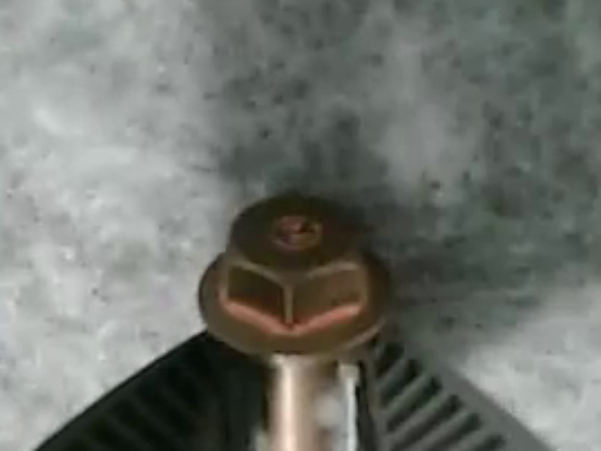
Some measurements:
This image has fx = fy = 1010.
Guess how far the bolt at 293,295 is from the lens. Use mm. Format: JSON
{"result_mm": 110}
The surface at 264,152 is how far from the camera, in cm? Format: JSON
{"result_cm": 12.3}
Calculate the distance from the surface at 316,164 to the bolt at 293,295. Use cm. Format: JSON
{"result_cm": 2.0}
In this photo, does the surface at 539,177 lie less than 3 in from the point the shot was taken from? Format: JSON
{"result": false}
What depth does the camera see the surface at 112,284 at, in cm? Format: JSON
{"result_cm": 13.8}
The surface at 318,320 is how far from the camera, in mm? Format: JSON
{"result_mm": 110}
